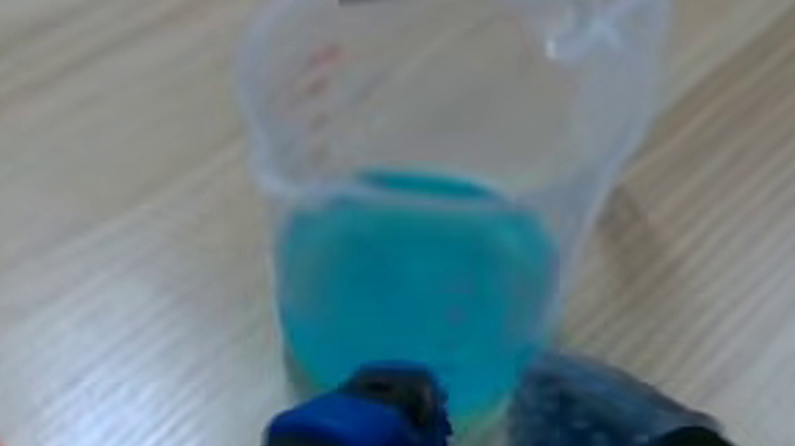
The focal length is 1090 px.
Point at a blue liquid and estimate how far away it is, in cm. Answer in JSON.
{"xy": [433, 270], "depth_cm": 24.7}
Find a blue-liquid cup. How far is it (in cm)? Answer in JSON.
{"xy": [447, 131], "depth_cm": 31.4}
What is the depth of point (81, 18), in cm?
39.7
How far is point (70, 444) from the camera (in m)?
0.28
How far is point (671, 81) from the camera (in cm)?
39.3
